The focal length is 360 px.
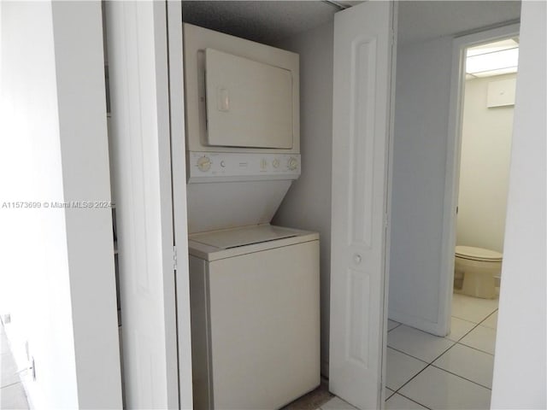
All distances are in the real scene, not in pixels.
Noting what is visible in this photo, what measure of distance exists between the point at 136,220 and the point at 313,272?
45.1 inches

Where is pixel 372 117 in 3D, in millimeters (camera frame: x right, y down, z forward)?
(489, -434, 1784)

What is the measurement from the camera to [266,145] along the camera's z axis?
1.96 m

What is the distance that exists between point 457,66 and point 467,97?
174cm

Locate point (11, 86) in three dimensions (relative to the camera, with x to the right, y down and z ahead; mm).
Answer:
(-1449, -655, 1992)

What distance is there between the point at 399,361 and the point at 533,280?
2.32 meters

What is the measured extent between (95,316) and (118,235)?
31 centimetres

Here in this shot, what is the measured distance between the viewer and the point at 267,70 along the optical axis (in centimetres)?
192

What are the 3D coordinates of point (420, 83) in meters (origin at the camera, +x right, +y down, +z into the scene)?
(1.14, -0.94, 2.78)

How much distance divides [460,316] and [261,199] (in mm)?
2227

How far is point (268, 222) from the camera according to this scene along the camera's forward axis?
7.80ft

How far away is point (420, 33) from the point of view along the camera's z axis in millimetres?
2541

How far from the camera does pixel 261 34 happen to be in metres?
2.17

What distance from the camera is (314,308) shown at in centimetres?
209

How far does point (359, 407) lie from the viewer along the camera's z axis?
196cm

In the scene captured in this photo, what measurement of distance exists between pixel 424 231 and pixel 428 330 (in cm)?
80

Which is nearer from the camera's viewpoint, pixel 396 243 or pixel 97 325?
pixel 97 325

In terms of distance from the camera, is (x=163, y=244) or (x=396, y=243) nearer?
(x=163, y=244)

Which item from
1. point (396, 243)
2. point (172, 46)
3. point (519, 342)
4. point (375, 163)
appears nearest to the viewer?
point (519, 342)

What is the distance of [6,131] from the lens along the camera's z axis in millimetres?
2328

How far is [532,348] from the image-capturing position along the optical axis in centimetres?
43

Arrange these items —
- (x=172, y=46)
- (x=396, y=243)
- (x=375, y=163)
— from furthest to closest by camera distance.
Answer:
(x=396, y=243) → (x=375, y=163) → (x=172, y=46)

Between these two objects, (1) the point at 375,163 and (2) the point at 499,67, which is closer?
(1) the point at 375,163
